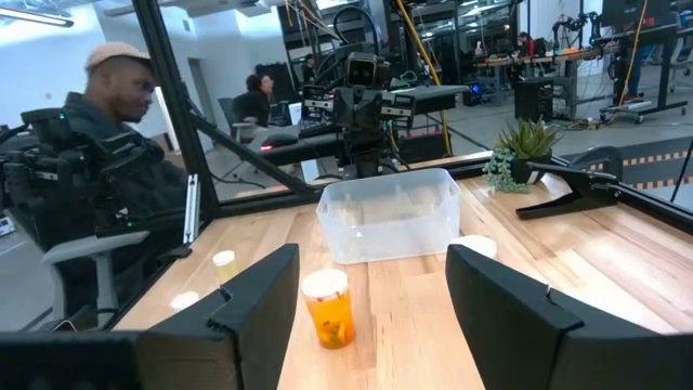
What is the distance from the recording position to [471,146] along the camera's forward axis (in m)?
3.492

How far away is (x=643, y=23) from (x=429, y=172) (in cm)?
455.1

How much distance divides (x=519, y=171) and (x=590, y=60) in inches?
175.21

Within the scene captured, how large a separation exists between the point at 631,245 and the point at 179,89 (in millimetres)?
779

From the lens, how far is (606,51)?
12.527 ft

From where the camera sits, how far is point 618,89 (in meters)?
3.794

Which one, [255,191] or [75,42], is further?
[75,42]

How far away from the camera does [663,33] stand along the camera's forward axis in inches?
139.33

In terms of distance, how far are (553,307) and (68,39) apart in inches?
197.92

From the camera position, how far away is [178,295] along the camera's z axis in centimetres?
49.6

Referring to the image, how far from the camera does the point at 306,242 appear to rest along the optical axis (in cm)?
58.9

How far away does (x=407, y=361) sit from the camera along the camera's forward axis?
0.315 m

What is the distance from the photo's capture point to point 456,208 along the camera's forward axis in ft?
1.498

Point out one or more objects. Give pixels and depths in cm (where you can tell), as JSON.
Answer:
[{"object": "amber bottle", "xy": [329, 307], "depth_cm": 32.7}, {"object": "seated person", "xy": [108, 129]}]

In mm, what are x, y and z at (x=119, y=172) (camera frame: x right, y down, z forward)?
(-494, -55, 767)

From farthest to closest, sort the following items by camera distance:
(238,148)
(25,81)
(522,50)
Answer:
(522,50) > (25,81) > (238,148)

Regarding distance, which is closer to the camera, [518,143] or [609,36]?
[518,143]

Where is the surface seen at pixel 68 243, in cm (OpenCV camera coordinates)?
(-53.7, 8.9, 67.9)
